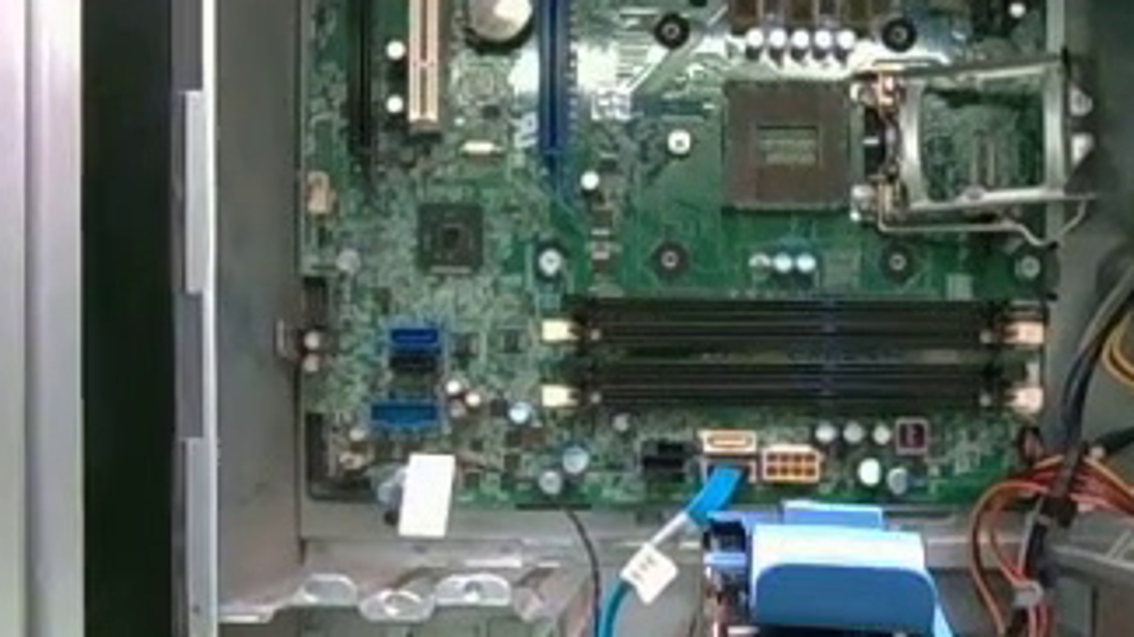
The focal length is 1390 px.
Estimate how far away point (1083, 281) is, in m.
0.47
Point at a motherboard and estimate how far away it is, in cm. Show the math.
Position in the image: (687, 89)
Opposite edges: (302, 124), (1069, 124)
Apparent span = 1069 - 302 = 767 px
Physical span ≈ 24.6 cm
Depth = focal length × physical span / apparent span = 1390 × 24.6 / 767 = 44.6 cm
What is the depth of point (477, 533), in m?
0.46
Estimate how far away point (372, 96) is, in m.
0.45
